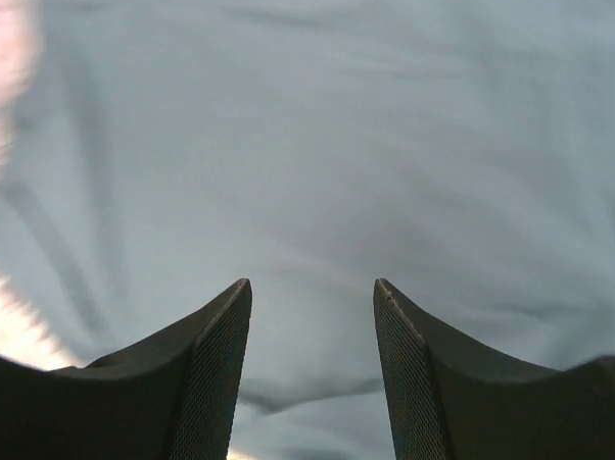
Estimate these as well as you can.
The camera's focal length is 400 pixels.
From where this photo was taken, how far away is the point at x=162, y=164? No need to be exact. 0.35 m.
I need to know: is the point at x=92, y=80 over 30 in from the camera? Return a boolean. False
